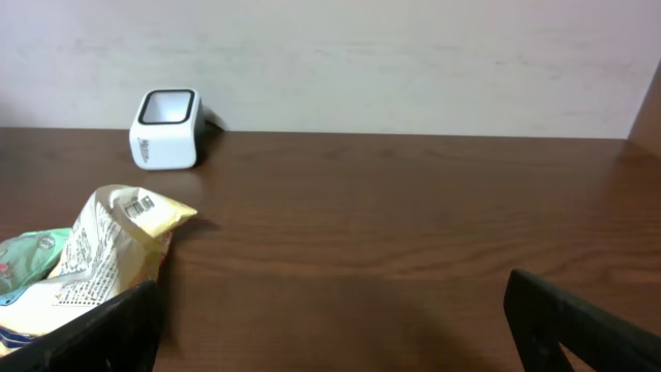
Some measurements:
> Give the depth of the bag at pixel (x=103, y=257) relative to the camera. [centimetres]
Around 23.4 centimetres.
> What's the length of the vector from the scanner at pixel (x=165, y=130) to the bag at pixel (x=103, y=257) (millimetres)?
Around 260 millimetres.
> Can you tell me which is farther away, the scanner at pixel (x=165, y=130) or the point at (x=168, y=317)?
It would be the scanner at pixel (x=165, y=130).
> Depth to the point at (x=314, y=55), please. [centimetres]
It's 53.0 centimetres away.
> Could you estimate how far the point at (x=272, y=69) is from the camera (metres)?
The camera is 0.545 metres from the point at (x=272, y=69).
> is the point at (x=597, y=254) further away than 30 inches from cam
Nope
